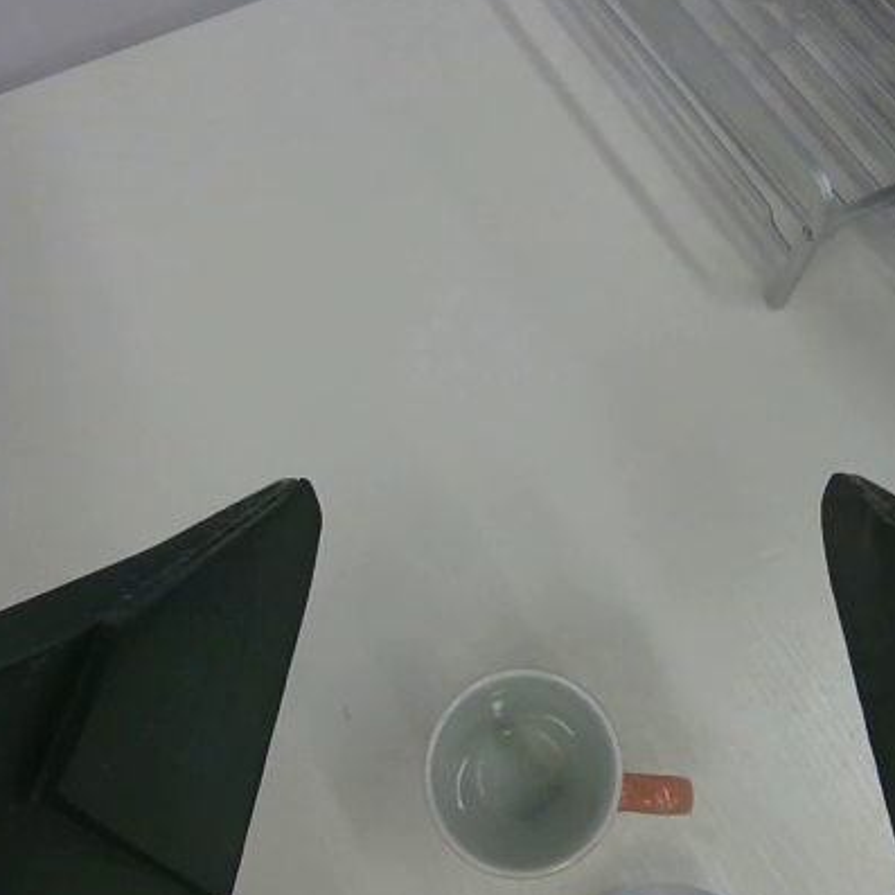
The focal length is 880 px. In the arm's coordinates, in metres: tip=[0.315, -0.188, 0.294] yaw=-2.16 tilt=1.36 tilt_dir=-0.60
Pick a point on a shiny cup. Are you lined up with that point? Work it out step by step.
Shiny cup: at (528, 781)
Spot straight below the gripper: (552, 689)
Error right in the image ~ -0.009 m
Error up in the image ~ -0.026 m
Image right, in the arm's axes = (cos(yaw), sin(yaw)) = (cos(-2.16), sin(-2.16)) = (-0.556, -0.831)
Image up, in the arm's axes = (-sin(yaw), cos(yaw)) = (0.831, -0.556)
Move = error right * image right + error up * image up = -0.009 * (-0.556, -0.831) + (-0.026) * (0.831, -0.556) = (-0.017, 0.022) m
Target = tip + move = (0.315, -0.188) + (-0.017, 0.022) = (0.298, -0.166) m
Length of the move = sqrt((-0.017)**2 + 0.022**2) = 0.028 m
Lined up (within 0.02 m)? 0.028 >= 0.02, so no
